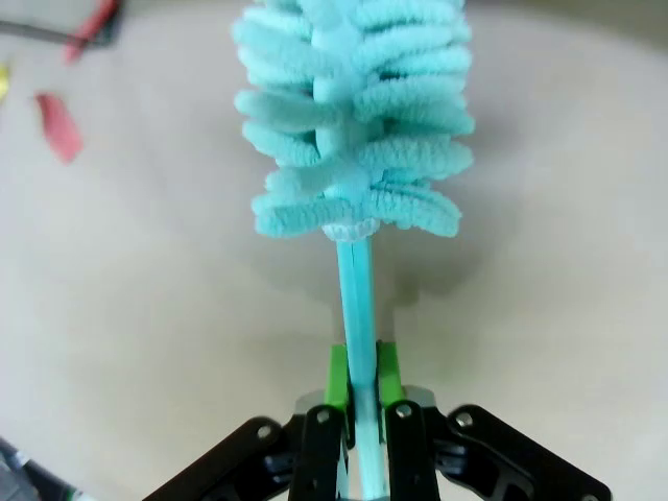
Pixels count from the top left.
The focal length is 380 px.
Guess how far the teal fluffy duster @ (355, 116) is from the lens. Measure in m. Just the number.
0.110
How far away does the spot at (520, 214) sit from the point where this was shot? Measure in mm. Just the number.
148
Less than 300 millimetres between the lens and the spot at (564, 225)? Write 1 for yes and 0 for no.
1
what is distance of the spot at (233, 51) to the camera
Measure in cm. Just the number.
14.8
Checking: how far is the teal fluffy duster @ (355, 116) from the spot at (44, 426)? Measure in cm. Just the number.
37.4
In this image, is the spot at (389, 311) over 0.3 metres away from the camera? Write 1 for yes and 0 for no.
0
